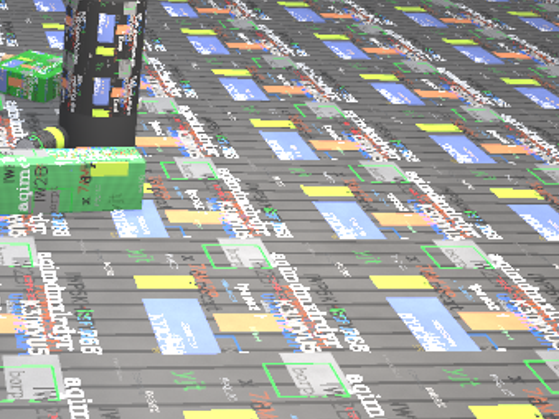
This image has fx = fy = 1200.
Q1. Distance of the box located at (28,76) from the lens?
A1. About 1.26 meters from the camera.

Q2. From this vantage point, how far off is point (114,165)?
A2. Estimated at 1.00 meters.

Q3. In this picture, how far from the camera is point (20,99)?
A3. The camera is 1.27 meters from point (20,99).

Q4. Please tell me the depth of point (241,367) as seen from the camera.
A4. The depth is 0.81 meters.

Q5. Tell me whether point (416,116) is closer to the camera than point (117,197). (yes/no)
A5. No.

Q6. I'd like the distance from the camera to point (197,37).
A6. Around 1.60 meters.

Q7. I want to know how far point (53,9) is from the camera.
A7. 1.65 meters.

